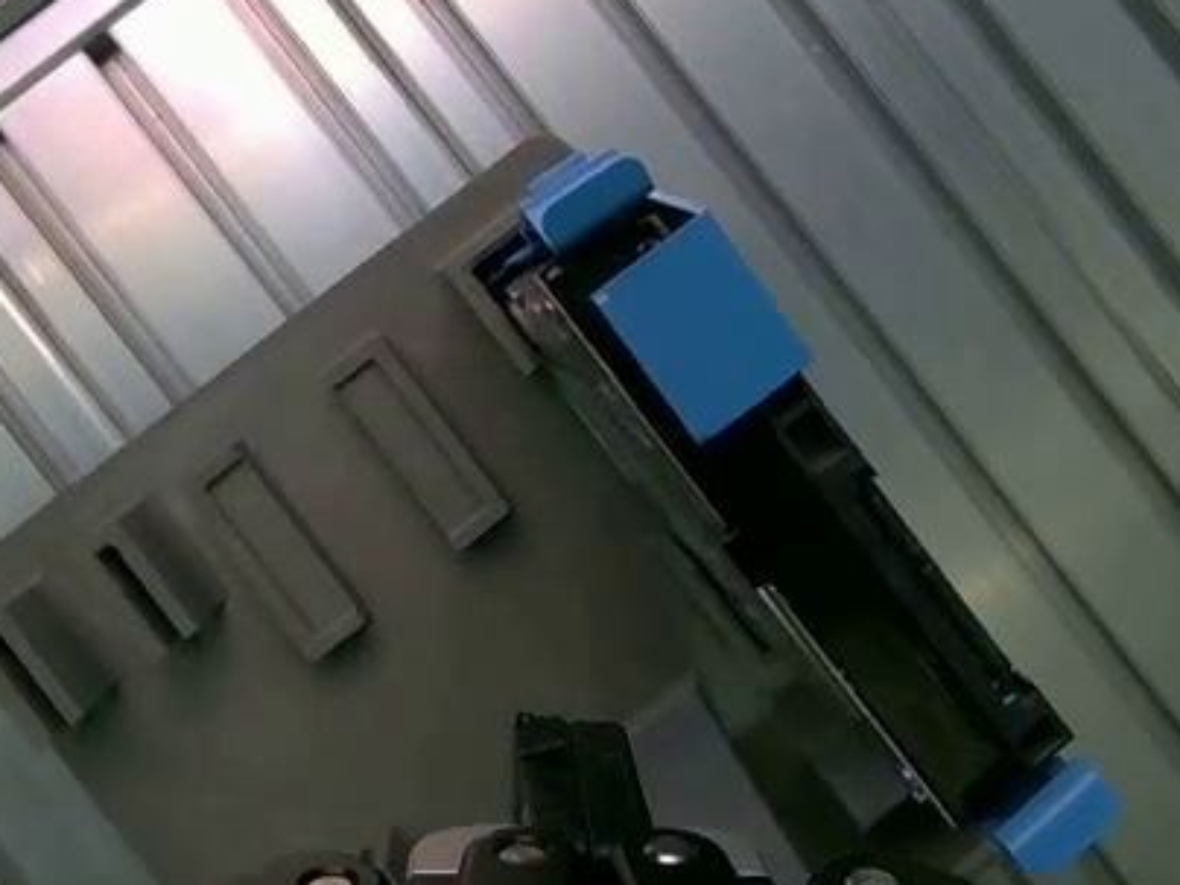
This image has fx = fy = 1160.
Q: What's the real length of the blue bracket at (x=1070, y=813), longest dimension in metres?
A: approximately 0.017 m
